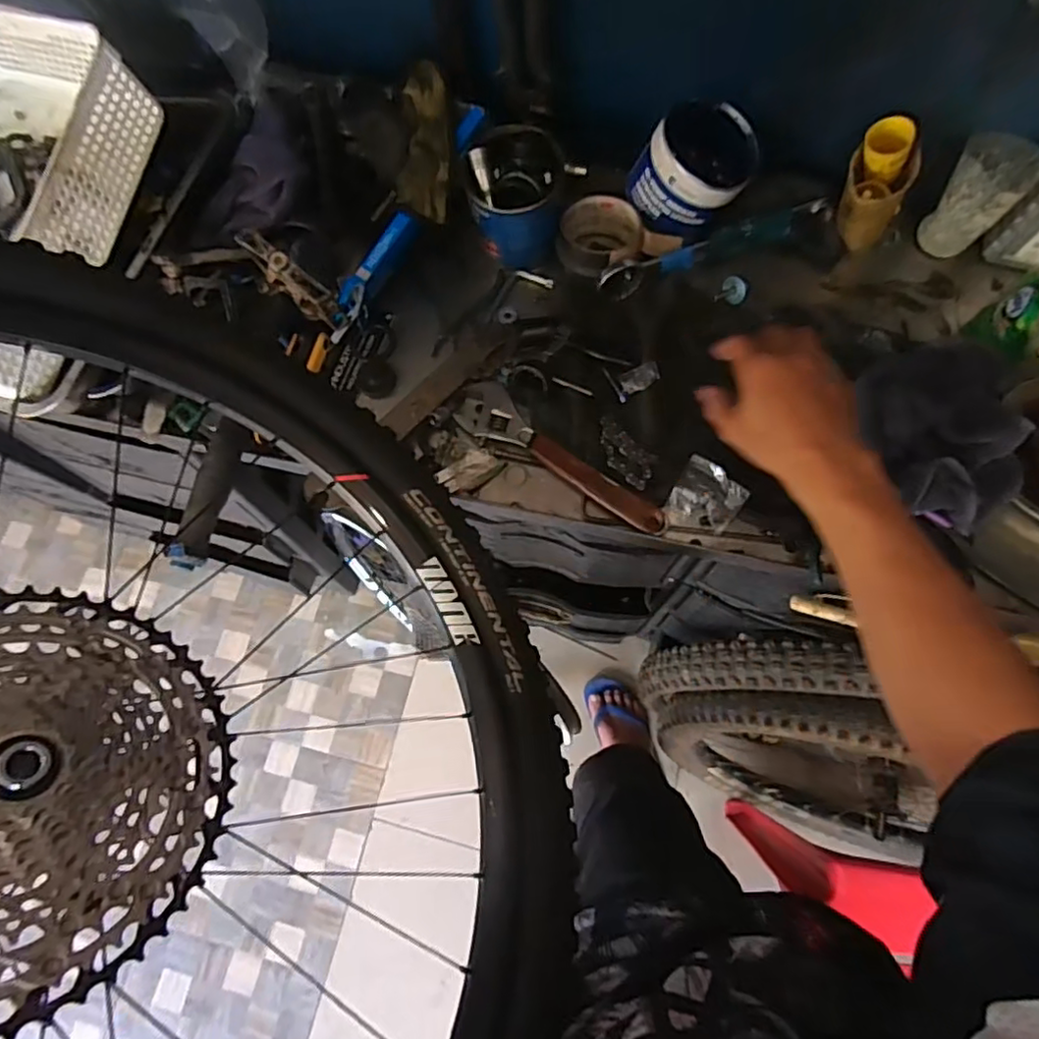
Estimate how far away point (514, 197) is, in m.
0.606
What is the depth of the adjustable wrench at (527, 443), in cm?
60.8
